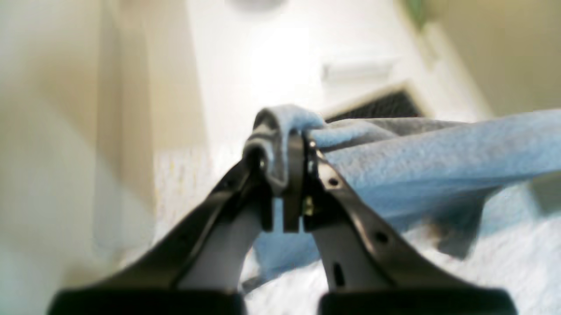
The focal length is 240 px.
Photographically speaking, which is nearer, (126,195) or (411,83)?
(126,195)

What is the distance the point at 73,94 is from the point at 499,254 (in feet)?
3.181

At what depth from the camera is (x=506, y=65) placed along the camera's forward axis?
583mm

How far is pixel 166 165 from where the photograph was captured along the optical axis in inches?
18.59

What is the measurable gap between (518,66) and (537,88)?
0.221 feet

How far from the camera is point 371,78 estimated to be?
60.0cm

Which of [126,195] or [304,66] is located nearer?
[126,195]

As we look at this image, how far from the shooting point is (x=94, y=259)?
15.42 inches

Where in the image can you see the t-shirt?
(438, 158)

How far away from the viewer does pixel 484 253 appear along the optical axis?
0.534 m

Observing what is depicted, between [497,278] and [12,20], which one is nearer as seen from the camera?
[12,20]

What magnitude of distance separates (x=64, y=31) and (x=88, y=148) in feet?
0.833

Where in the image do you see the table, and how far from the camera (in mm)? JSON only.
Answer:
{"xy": [503, 271], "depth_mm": 522}

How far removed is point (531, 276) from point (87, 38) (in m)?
1.106

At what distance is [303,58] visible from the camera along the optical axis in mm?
599

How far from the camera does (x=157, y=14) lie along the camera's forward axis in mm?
620

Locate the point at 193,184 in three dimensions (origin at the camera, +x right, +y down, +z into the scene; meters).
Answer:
(-0.178, 0.049, 0.464)

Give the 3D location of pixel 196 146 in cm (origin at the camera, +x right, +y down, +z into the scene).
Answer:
(-18.4, -2.8, 49.4)

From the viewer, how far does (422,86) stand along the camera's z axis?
1.987 feet
